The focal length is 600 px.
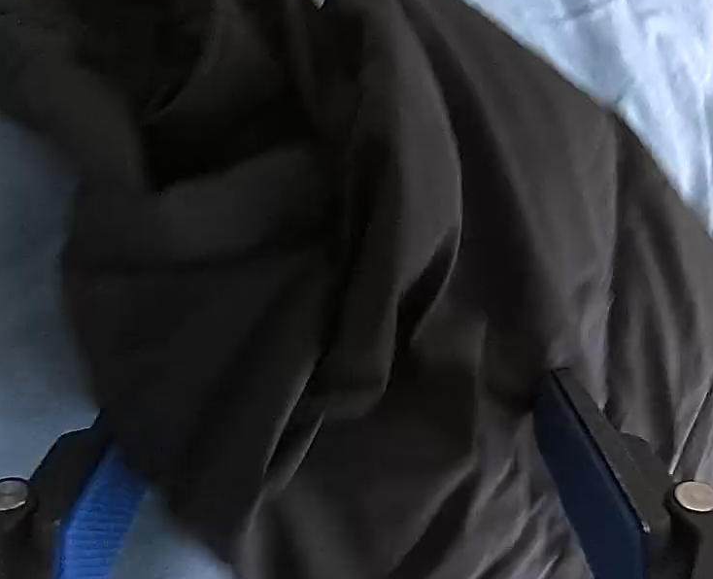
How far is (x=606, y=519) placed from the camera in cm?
7.8

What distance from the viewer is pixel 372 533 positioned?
0.101 m

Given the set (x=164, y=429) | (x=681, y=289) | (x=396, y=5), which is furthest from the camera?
(x=681, y=289)

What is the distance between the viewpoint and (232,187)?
3.63 inches

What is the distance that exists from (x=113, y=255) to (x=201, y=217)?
16mm

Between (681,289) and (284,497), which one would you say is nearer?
(284,497)

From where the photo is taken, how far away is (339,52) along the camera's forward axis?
0.104m

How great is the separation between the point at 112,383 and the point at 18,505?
29 millimetres

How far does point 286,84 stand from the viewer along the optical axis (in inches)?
4.07

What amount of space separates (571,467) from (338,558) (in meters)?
0.043

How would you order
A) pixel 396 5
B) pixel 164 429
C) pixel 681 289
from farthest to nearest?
1. pixel 681 289
2. pixel 396 5
3. pixel 164 429

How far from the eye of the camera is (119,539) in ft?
0.275

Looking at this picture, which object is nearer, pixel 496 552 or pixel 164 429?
pixel 164 429

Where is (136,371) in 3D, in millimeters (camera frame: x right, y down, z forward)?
(-35, 14, 91)

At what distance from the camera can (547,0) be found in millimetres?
239

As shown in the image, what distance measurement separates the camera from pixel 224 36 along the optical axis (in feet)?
0.314

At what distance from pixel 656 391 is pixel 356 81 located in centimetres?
12.7

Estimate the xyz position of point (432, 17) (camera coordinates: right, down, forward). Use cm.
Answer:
(1.6, -5.5, 11.2)

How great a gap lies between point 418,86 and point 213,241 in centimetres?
4.5

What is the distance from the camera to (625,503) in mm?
74

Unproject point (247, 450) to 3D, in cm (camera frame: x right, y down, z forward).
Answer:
(-1.6, 2.5, 8.7)

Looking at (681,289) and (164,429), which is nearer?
(164,429)

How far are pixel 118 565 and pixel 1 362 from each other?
0.049 meters
